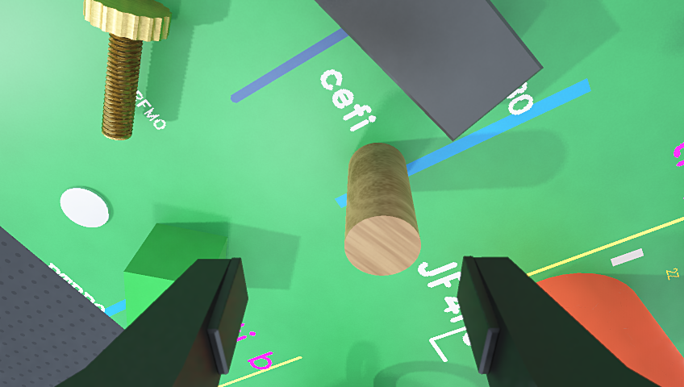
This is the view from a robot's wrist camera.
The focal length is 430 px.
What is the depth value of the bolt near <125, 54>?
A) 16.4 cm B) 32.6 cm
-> A
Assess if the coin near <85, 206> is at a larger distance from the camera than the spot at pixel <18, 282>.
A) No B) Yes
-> A
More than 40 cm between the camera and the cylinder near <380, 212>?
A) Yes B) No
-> B
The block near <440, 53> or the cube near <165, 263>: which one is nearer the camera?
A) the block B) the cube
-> A
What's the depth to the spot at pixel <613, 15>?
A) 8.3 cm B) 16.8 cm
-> B
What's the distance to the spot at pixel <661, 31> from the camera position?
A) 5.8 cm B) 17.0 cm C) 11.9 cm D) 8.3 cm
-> B
